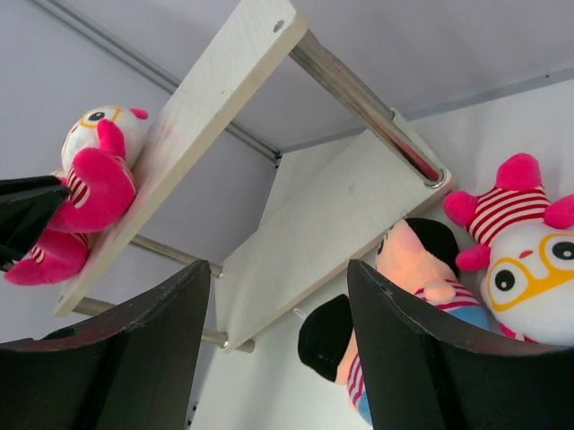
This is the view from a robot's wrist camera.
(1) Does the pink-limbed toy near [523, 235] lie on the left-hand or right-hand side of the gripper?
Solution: Right.
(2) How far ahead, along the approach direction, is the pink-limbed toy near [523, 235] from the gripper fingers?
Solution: 0.125m.
